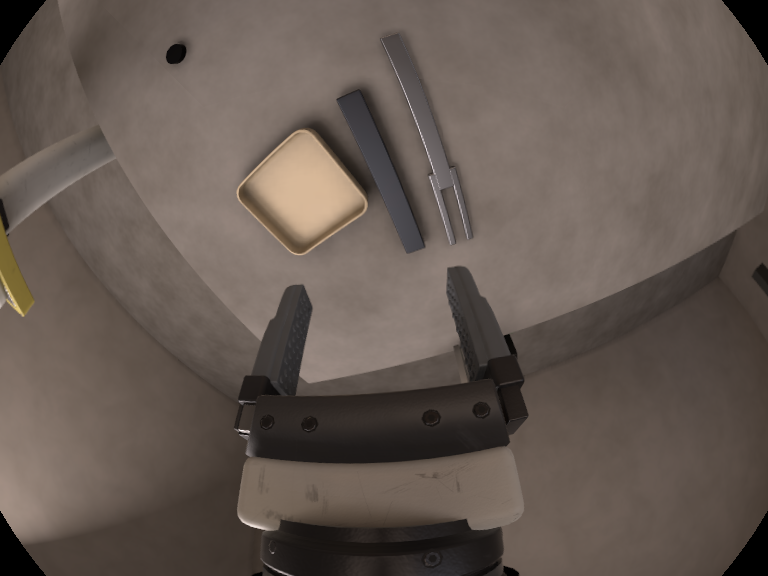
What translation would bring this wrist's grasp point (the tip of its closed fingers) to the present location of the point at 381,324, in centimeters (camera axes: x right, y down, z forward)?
(-0.1, 6.6, 35.3)

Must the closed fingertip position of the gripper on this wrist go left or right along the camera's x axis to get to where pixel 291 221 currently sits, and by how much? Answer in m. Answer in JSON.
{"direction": "left", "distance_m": 0.122}

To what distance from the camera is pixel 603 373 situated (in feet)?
5.852

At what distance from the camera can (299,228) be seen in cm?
34.9

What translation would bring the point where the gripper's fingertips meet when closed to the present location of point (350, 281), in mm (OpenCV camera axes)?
(-49, -10, 286)

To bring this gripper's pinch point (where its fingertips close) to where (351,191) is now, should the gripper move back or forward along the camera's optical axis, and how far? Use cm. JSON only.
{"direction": "forward", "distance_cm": 18.7}

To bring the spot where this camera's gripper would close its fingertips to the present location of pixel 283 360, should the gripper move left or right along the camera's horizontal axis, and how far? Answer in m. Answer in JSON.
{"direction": "left", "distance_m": 0.034}

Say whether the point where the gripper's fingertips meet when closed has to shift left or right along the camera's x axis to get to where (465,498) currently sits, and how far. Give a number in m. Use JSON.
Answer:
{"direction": "right", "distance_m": 0.021}

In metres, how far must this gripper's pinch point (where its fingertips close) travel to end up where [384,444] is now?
0.083

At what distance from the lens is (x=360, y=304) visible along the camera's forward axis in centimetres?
44.9

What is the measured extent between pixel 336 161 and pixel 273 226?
128 mm

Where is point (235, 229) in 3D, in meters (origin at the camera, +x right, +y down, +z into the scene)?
(-0.218, -0.086, 0.346)

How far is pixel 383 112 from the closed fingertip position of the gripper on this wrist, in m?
0.235

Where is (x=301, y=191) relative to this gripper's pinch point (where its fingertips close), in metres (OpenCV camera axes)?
(-0.101, -0.123, 0.184)

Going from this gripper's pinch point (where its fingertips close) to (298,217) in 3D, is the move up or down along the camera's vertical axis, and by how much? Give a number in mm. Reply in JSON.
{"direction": "up", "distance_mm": 95}

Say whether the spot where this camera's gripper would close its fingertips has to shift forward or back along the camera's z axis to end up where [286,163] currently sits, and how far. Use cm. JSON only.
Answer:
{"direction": "forward", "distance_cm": 15.8}

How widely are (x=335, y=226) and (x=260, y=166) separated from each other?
0.125m

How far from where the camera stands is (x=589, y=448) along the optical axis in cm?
142.3

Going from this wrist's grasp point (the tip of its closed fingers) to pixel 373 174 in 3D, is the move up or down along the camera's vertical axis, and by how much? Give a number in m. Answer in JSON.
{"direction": "up", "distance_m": 0.131}

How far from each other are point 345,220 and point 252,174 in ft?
0.437
